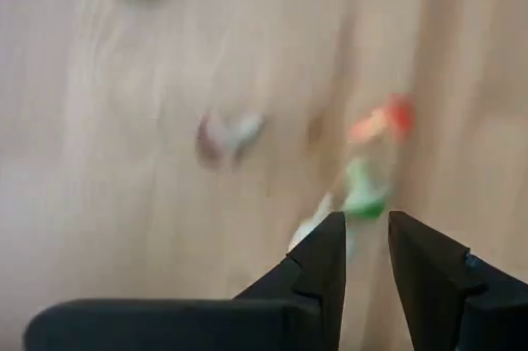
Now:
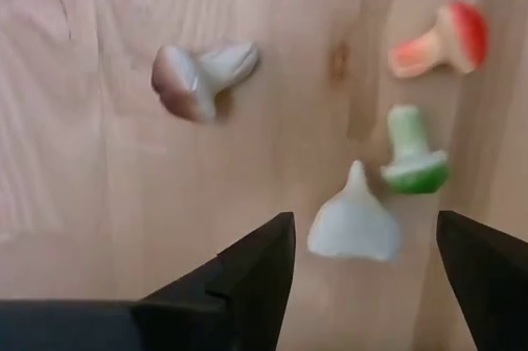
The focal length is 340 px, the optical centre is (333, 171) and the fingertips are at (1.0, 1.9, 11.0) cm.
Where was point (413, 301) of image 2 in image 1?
[364, 306]
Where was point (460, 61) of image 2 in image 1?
[395, 134]
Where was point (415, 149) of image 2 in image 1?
[365, 187]
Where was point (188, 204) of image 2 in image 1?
[206, 227]
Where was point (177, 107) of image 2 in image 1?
[211, 158]
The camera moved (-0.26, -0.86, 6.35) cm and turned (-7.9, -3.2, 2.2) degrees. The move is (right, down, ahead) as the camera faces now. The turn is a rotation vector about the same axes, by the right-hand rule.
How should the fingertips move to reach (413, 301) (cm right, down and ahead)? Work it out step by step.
Same point in image 1: (364, 306)
Lens distortion: small
Corrected for the turn = (364, 306) rotated by (7.9, 3.2, -2.2) degrees = (386, 253)
Disparity in y = 253 − 301 = -48 px
Pixels from centre = 253 − 171 = 82 px
Depth = (focal length × move down − pixels from centre × move ahead) ÷ disparity = (340 × (-0.86) − 82 × 6.35) ÷ (-48) = (-292.4 − 520.7) ÷ (-48) = -813.1 ÷ (-48) = 16.9 cm
Right of the camera = (x − centre x) × depth ÷ focal length = (413 − 333) × 16.9 ÷ 340 = 4.0 cm
Down from the camera = (y − centre y) × depth ÷ focal length = (301 − 171) × 16.9 ÷ 340 = 6.5 cm
From the fingertips = (right, down, depth) − fingertips = (4.0, 6.5, 16.9) − (1.0, 1.9, 11.0) = (3.0, 4.6, 5.9) cm
If I closed now, would that point be between the fingertips? no
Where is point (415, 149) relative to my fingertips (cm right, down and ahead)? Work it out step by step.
Same point in image 1: (365, 187)
Lens distortion: small
Corrected for the turn = (365, 187) rotated by (7.9, 3.2, -2.2) degrees = (384, 138)
Disparity in x = 384 − 415 = -31 px
Pixels from centre = 384 − 333 = 51 px
Depth = (focal length × move right − pixels from centre × move ahead) ÷ disparity = (340 × (-0.26) − 51 × 6.35) ÷ (-31) = (-88.4 − 323.85) ÷ (-31) = -412.25 ÷ (-31) = 13.3 cm
Right of the camera = (x − centre x) × depth ÷ focal length = (415 − 333) × 13.3 ÷ 340 = 3.2 cm
Down from the camera = (y − centre y) × depth ÷ focal length = (149 − 171) × 13.3 ÷ 340 = -0.9 cm
From the fingertips = (right, down, depth) − fingertips = (3.2, -0.9, 13.3) − (1.0, 1.9, 11.0) = (2.2, -2.8, 2.3) cm
If I closed now, would that point be between the fingertips? no
